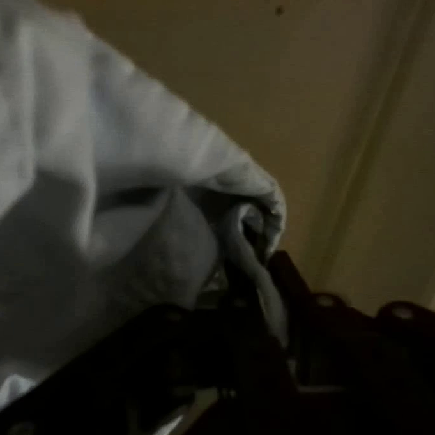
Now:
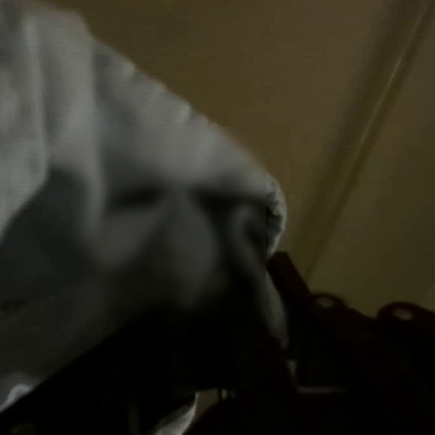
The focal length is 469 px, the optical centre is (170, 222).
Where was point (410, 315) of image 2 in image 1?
on the gripper
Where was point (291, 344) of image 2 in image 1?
on the gripper
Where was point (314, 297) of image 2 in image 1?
on the gripper
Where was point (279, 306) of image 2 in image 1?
on the gripper
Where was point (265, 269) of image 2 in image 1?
on the gripper
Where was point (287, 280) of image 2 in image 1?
on the gripper
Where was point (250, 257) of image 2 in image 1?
on the gripper
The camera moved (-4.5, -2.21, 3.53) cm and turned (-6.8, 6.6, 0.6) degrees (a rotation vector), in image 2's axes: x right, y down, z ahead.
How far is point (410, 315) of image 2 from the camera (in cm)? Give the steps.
Match in image 1: it moves with the camera, so can't triangulate
Depth by eye ≈ 11.7 cm
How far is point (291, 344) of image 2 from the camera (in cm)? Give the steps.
Match in image 1: it moves with the camera, so can't triangulate
Depth by eye ≈ 13.0 cm
